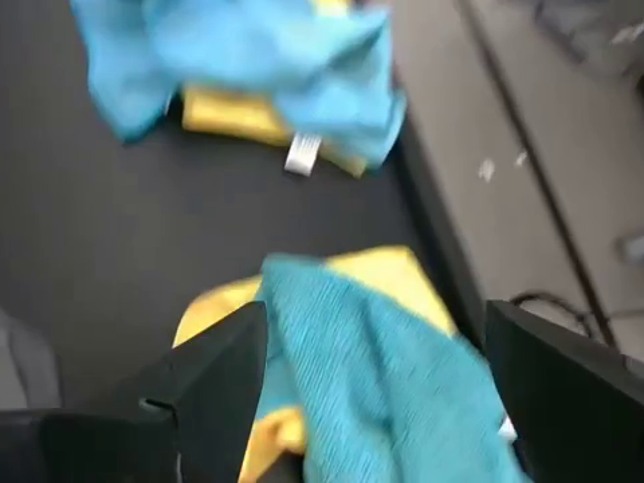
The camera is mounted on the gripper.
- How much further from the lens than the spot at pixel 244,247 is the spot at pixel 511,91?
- 1.320m
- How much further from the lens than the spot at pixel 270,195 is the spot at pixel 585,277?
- 1.180m
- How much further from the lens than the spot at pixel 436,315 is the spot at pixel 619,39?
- 1.624m
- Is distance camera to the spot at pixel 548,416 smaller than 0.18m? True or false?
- True
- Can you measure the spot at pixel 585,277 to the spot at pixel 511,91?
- 0.740m
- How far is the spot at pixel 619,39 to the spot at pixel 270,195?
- 2.317m
